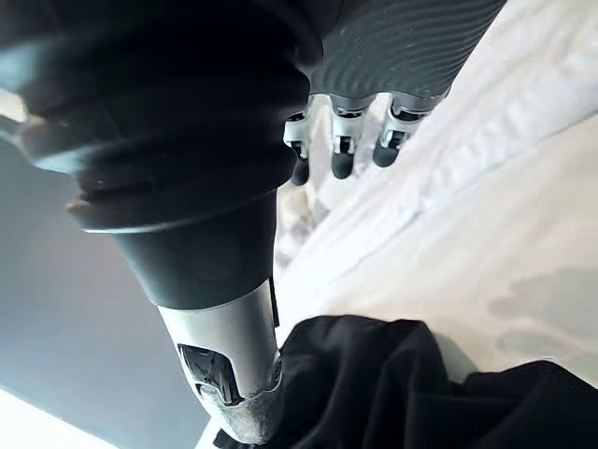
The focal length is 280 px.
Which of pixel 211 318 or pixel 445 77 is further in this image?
pixel 445 77

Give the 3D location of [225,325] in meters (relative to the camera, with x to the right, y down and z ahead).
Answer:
(-0.015, 0.020, 0.063)

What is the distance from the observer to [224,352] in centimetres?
6.6

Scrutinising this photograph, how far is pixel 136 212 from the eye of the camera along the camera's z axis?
0.154 feet

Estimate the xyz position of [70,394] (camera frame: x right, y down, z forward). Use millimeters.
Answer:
(-701, 507, 887)

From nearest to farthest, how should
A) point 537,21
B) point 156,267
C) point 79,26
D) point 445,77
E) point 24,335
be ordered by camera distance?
1. point 79,26
2. point 156,267
3. point 445,77
4. point 537,21
5. point 24,335

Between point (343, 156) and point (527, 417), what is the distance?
0.142 m

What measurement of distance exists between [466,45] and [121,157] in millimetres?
85

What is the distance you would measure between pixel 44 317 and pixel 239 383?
1.166 meters

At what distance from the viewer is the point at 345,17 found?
0.058 meters

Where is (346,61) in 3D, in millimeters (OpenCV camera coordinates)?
(15, -47, 77)

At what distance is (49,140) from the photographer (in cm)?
4.4

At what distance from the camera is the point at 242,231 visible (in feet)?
0.185

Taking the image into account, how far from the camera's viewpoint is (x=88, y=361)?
0.913 meters

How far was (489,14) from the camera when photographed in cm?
6.3

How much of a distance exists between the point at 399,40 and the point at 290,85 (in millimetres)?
38

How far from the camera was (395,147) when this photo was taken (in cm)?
15.8

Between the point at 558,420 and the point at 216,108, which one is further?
the point at 558,420

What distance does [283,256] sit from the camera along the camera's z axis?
1202mm

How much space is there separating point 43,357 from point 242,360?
46.53 inches

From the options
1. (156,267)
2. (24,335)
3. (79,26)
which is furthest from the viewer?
(24,335)

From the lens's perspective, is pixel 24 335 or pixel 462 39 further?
pixel 24 335
